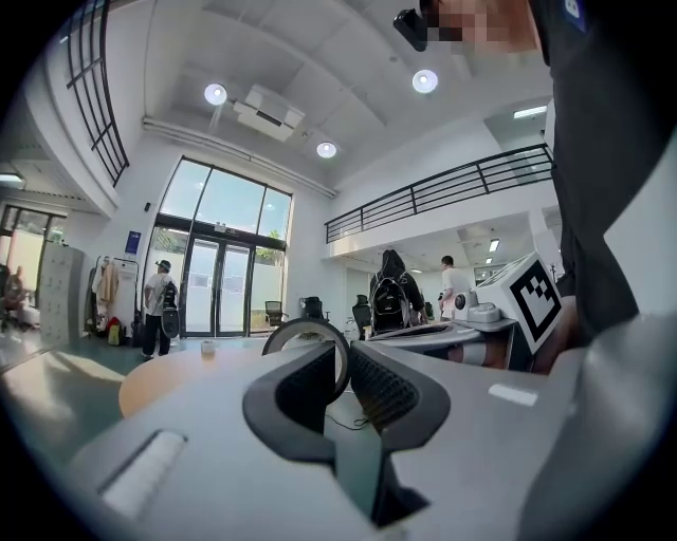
shallower of the surface at 245,229 and the surface at 456,204 = surface at 456,204
the surface at 231,220 observed depth (feet) = 11
depth of the surface at 380,205 (feet) = 12
the surface at 278,317 depth estimate (feet) = 13
